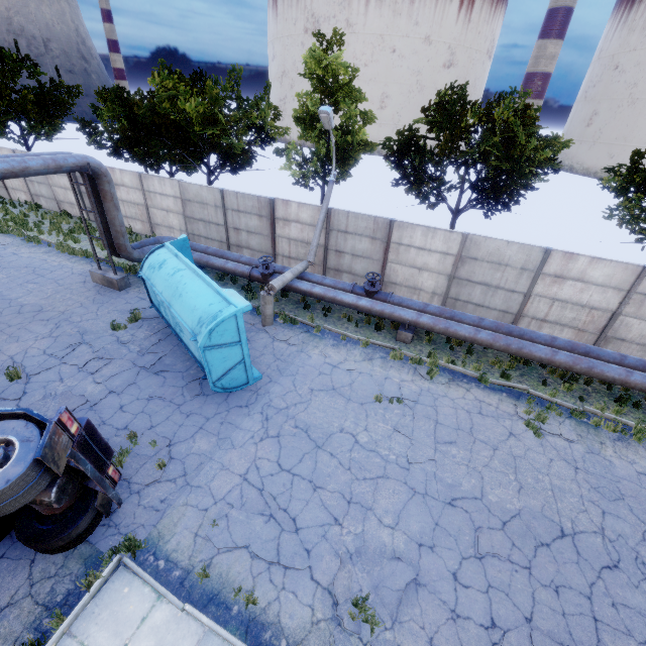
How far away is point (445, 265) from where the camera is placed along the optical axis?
44.2 ft

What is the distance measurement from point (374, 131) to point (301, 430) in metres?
75.6

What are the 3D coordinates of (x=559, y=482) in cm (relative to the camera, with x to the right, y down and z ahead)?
(589, 398, 803)

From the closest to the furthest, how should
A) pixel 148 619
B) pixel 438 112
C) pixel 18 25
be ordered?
pixel 148 619
pixel 438 112
pixel 18 25

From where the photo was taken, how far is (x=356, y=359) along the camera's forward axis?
37.8 ft

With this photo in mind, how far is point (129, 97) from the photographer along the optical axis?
953 inches

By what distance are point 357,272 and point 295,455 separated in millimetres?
9505

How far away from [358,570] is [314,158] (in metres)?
19.4

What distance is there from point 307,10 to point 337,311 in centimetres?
7826

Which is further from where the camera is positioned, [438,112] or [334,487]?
[438,112]

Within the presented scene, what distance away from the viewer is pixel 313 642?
5309 millimetres

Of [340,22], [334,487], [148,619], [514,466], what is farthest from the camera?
[340,22]

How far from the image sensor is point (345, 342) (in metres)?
12.3

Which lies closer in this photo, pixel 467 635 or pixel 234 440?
pixel 467 635

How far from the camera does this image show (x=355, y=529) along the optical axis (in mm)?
6801

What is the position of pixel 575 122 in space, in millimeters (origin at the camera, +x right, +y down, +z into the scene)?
(54797, -43422, 70000)

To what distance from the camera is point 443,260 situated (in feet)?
44.0

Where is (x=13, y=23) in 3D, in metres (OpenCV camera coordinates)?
(-74.05, -71.63, 77.31)

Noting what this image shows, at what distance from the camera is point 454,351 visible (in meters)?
12.3

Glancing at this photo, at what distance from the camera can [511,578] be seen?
246 inches

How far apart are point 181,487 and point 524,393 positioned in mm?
10509

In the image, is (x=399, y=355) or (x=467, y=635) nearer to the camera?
(x=467, y=635)

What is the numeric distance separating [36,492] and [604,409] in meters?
13.9
